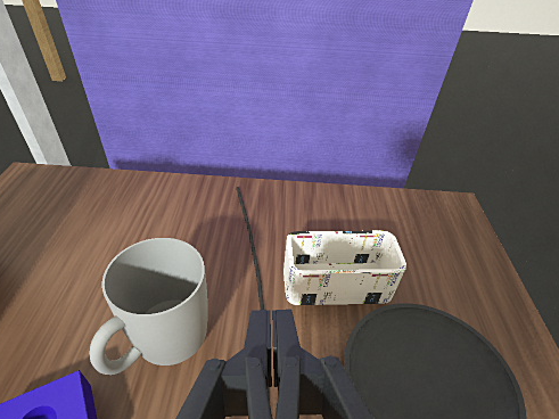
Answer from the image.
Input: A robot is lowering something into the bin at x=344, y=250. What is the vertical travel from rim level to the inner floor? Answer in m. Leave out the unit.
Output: 0.044
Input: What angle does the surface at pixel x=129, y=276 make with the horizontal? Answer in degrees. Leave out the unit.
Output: 88
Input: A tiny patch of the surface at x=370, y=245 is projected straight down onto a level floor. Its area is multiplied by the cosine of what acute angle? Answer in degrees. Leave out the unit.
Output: 90
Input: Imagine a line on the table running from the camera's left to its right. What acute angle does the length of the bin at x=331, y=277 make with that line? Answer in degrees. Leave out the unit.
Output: 4
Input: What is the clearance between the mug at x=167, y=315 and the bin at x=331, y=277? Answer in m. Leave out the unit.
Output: 0.075
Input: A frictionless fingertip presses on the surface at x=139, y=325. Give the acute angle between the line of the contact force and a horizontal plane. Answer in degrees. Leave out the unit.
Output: 1
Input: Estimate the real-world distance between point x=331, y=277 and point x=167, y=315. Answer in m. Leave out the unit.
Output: 0.146
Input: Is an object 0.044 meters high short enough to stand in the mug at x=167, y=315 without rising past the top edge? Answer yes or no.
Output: Yes.
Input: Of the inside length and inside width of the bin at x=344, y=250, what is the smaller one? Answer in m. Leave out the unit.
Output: 0.044
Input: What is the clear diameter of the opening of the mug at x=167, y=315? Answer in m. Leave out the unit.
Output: 0.070
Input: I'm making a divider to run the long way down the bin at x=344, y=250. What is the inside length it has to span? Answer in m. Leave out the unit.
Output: 0.098
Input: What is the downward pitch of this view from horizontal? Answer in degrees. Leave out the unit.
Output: 41
